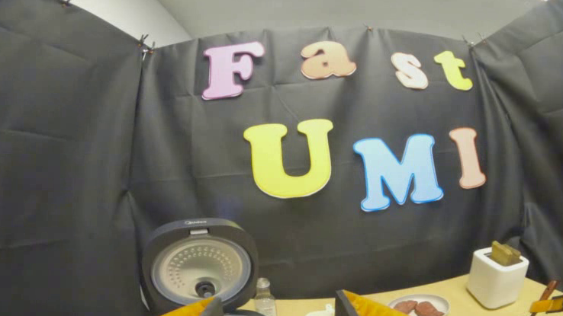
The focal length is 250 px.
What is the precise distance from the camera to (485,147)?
0.91 meters

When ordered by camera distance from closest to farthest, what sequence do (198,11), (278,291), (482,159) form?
(278,291)
(482,159)
(198,11)

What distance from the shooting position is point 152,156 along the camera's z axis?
38.46 inches

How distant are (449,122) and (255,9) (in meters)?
2.48

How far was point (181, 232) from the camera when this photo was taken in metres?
0.40

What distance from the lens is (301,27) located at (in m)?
1.15

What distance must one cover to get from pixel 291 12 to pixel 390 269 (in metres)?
2.86

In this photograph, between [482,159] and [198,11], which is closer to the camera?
[482,159]

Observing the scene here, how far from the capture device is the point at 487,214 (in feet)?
2.67

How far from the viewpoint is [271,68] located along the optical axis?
1.08m

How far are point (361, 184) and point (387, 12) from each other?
96.14 inches

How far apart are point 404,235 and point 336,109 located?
0.64 m

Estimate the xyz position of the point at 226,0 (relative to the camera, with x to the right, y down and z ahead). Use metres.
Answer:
(-0.609, -2.039, 2.151)

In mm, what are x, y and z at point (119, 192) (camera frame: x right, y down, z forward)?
(-698, 154, 871)

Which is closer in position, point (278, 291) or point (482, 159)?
point (278, 291)

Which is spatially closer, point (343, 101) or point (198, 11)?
point (343, 101)

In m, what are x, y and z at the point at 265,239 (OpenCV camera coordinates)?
(-0.060, 0.339, 0.845)

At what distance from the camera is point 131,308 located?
679mm

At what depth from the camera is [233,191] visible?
914 millimetres

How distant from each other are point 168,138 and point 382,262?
42.10 inches

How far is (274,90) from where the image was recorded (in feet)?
3.38

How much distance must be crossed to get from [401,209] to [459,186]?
1.097 ft

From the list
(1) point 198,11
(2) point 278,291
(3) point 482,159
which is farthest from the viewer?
(1) point 198,11
